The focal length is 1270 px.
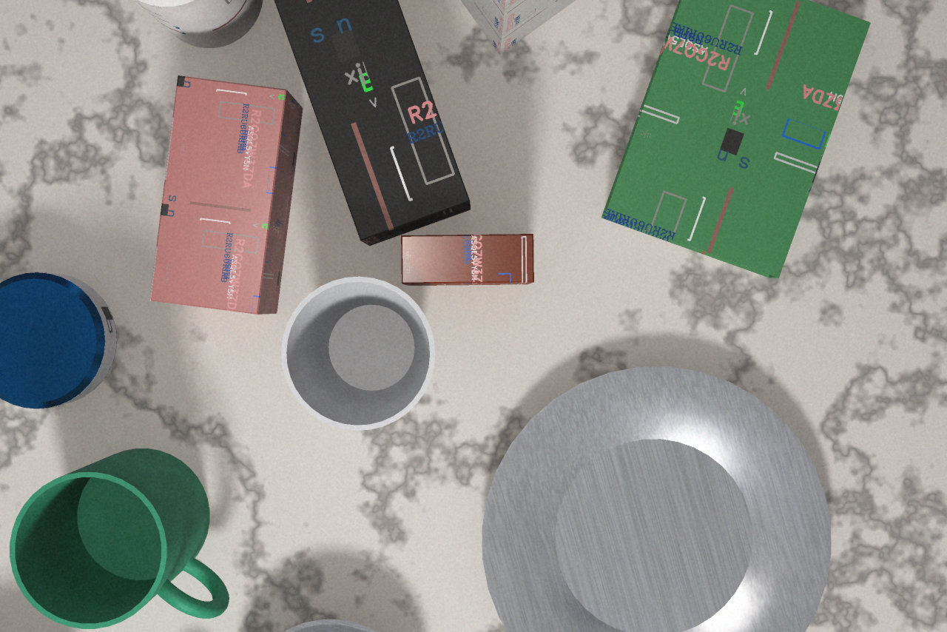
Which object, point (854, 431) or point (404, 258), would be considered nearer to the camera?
point (404, 258)

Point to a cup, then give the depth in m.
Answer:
(358, 353), 0.814 m

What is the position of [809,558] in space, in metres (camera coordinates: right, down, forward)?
(0.214, 0.154, 0.806)

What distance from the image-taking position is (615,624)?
2.678ft

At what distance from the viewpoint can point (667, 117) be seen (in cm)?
79.5

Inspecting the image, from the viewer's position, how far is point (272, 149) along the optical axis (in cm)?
74.4

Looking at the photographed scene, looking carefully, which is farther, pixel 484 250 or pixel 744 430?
pixel 744 430

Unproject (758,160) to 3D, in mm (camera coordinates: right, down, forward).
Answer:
(179, -98, 796)

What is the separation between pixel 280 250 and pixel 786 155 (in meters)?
0.324

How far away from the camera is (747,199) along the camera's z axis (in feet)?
2.611

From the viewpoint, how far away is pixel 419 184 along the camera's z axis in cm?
74.9

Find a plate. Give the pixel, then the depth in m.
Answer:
(656, 512), 0.815 m

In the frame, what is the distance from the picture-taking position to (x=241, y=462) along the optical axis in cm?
81.9

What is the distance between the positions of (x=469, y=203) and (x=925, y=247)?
11.81 inches

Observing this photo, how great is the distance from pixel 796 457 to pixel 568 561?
160mm

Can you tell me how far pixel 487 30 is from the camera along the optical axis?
794 mm

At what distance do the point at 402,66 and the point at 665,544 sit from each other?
34.5 cm

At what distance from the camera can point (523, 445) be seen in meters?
0.804
